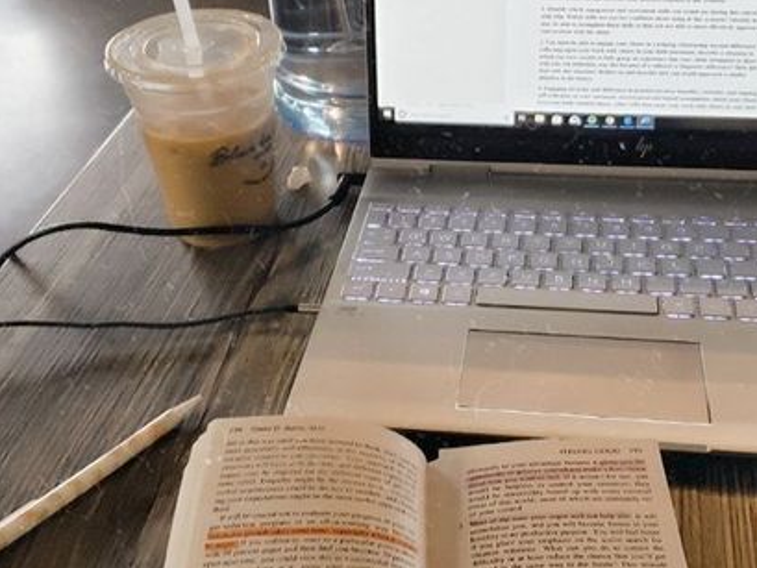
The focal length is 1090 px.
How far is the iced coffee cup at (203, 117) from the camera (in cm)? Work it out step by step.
Edge pixels: (198, 8), (197, 227)
Real span ~ 15.2 cm
Span in pixels = sqrt((198 - 197)**2 + (227 - 8)**2) = 219 px
Distance = focal length * real span / span in pixels = 1090 * 15.2 / 219 = 75.7 cm
